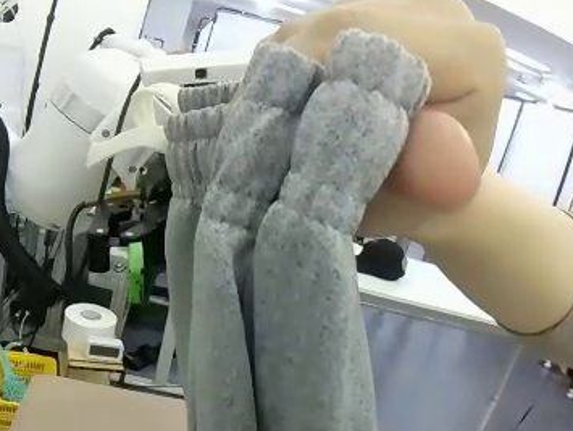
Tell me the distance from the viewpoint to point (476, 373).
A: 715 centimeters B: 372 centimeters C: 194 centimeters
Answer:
B
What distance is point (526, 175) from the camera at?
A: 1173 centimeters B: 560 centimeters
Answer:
B
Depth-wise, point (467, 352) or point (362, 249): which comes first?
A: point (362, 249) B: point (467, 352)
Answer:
A
